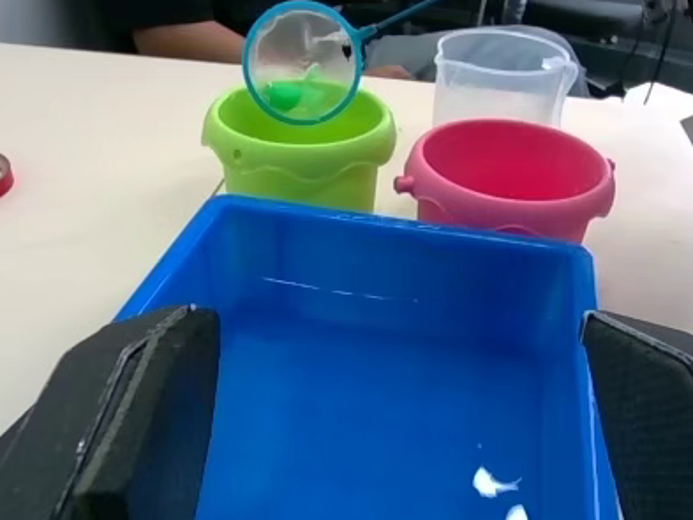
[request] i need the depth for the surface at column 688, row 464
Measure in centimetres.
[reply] 7 cm
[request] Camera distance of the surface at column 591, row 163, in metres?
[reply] 0.37 m
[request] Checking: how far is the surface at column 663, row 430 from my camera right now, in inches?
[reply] 3 in
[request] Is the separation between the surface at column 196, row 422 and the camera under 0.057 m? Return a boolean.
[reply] False
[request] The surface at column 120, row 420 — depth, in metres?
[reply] 0.06 m
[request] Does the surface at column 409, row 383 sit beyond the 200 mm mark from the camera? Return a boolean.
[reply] True
